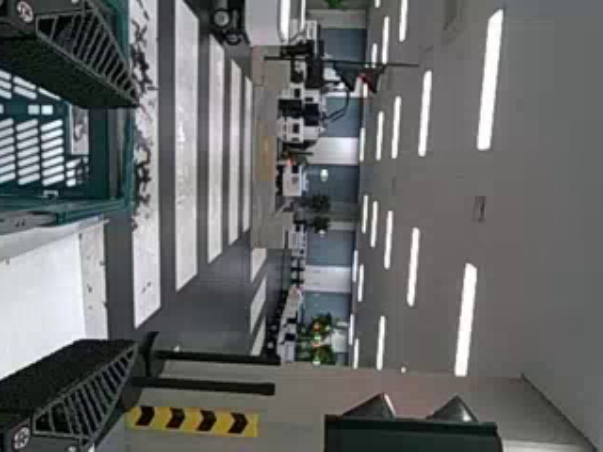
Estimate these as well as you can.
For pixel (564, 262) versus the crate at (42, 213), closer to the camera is the crate at (42, 213).
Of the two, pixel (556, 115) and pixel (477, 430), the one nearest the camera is pixel (477, 430).
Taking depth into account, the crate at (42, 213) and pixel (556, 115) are 326 cm apart.
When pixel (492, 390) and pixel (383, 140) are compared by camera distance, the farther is pixel (383, 140).
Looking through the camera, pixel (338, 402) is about 267 cm away.
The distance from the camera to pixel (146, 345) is 269 cm.
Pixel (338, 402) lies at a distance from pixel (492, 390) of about 111 cm.
